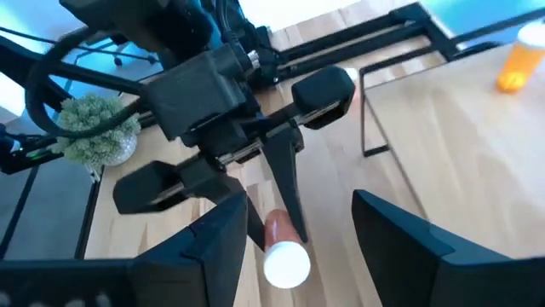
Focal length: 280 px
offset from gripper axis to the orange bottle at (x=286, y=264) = left 0.6cm, down 5.5cm
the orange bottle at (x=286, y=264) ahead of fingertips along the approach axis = 2.5cm
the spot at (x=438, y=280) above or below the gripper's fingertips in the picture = below
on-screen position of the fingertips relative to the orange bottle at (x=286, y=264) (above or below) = above
